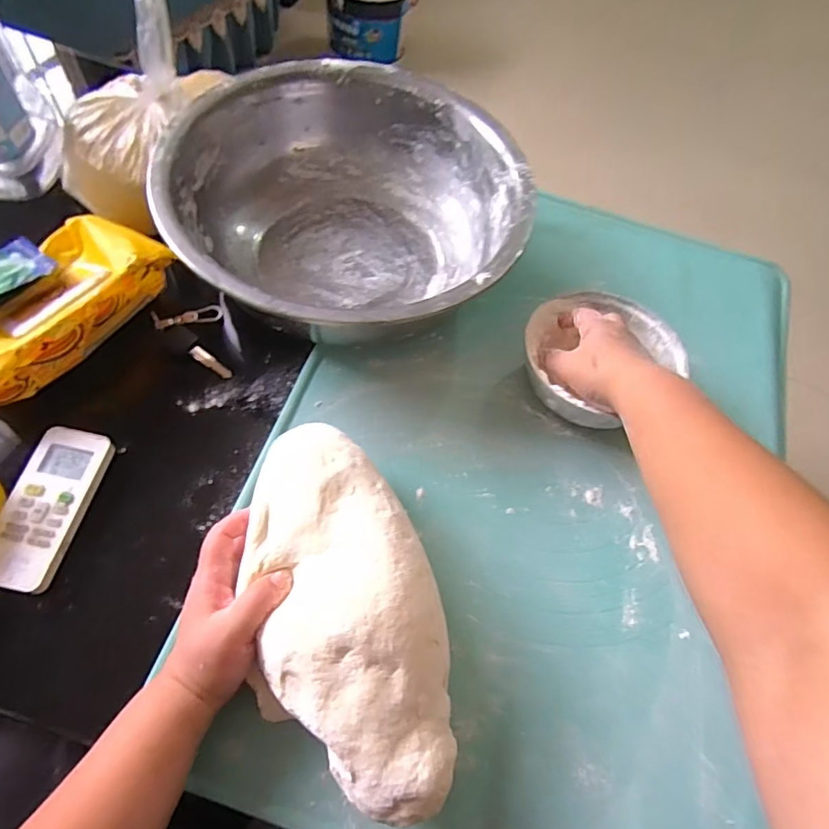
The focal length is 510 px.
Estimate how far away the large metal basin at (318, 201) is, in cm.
51.2
